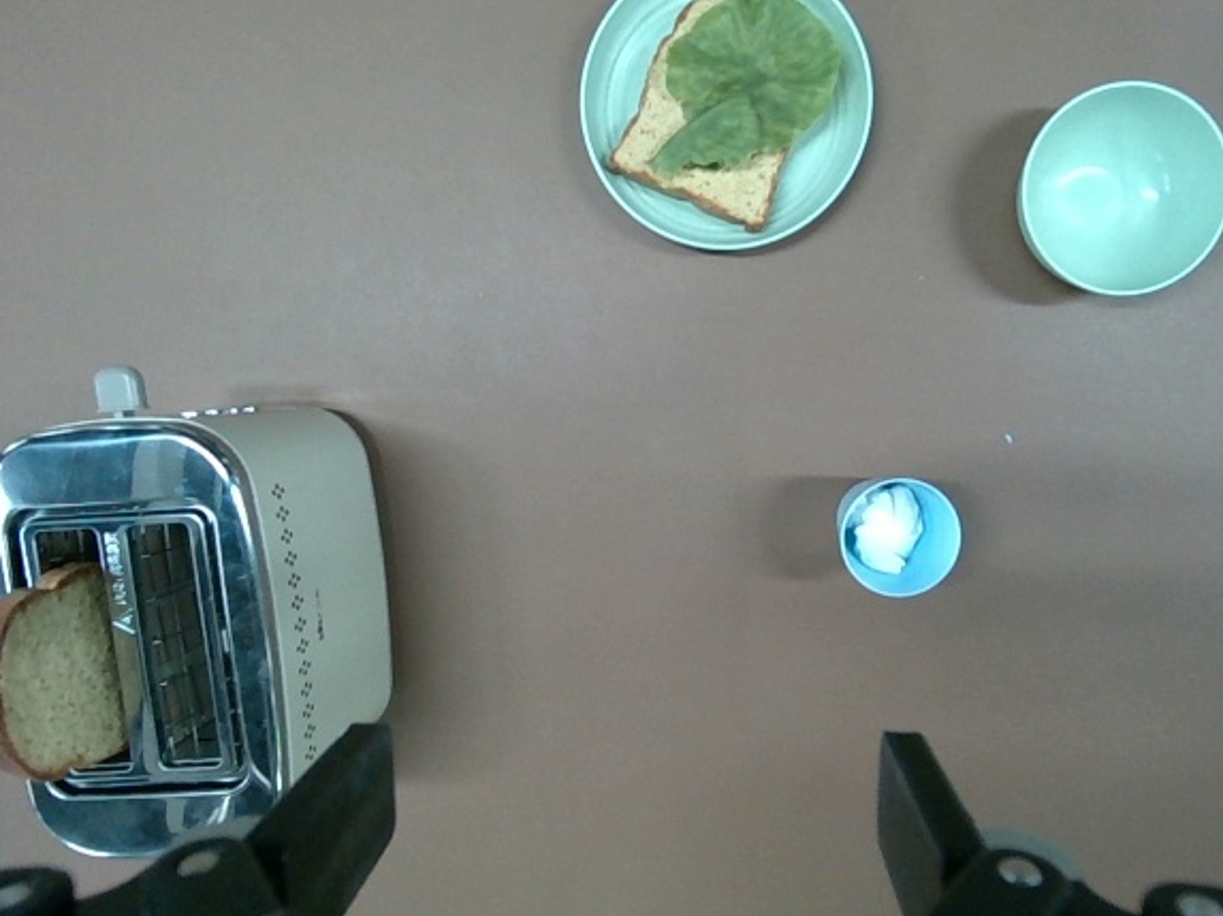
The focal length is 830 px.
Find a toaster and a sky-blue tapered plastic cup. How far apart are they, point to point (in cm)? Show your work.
Toaster: pixel (225, 519), depth: about 44.3 cm
Sky-blue tapered plastic cup: pixel (931, 560), depth: about 55.4 cm
Difference across the image: about 41.4 cm
Depth difference = 55.4 - 44.3 = 11.1 cm
Total distance = sqrt(difference across the image^2 + depth difference^2) = sqrt(41.4^2 + 11.1^2) = 42.9 cm
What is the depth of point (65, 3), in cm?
59.0
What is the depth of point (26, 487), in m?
0.44
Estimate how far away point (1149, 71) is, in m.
0.57
